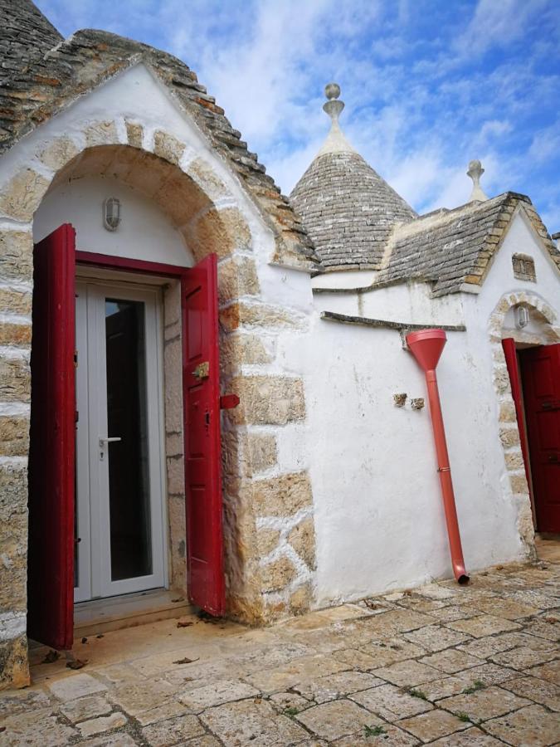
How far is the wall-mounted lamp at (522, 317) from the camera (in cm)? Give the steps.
Endpoints: (521, 306), (523, 328)
Actual span ≈ 24.5 cm
Apparent span = sqrt((523 - 521)^2 + (328 - 306)^2) = 22 px
Focal length ≈ 610 px
Depth = focal length * actual span / apparent span = 610 * 24.5 / 22 = 679.3 cm
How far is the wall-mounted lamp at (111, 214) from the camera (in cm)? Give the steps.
Endpoints: (112, 197), (111, 232)
Actual span ≈ 23.6 cm
Apparent span = sqrt((112 - 111)^2 + (232 - 197)^2) = 35 px
Depth = focal length * actual span / apparent span = 610 * 23.6 / 35 = 411.3 cm
